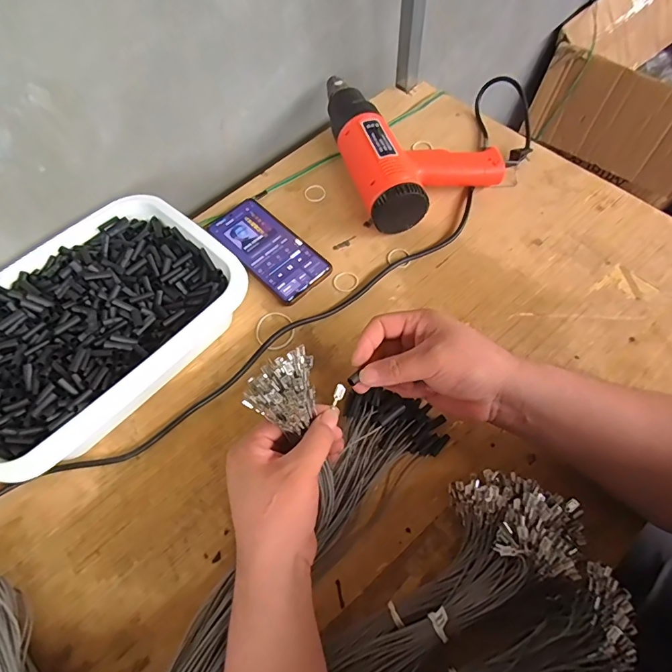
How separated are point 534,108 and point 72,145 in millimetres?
1244

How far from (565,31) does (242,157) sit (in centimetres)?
105.7

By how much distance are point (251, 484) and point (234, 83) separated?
526 millimetres

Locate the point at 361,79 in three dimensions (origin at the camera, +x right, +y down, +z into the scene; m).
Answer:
(0.044, -0.438, 0.750)

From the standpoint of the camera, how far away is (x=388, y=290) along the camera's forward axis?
20.68 inches

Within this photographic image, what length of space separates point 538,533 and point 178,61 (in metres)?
0.623

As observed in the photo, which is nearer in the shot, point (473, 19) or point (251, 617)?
point (251, 617)

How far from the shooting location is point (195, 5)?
503 millimetres

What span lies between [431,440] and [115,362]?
314mm

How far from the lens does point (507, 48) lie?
1032mm

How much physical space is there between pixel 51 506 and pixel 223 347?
227 millimetres

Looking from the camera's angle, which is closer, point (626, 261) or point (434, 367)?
point (434, 367)

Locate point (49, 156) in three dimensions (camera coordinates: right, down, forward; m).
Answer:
(-0.319, -0.200, 0.489)

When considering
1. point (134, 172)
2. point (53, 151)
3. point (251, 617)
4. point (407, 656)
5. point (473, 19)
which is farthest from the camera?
point (473, 19)

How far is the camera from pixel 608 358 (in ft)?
1.542

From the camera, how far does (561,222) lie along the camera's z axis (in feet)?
1.832

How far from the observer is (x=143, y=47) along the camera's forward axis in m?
0.491

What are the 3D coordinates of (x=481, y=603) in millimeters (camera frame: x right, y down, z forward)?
(113, 207, 341)

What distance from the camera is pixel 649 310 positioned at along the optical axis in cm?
49.3

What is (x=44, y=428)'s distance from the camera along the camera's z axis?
1.269 ft

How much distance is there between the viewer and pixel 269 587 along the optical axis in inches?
11.87

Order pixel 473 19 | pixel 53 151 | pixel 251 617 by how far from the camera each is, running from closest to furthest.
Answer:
pixel 251 617
pixel 53 151
pixel 473 19

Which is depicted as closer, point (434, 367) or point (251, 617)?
point (251, 617)
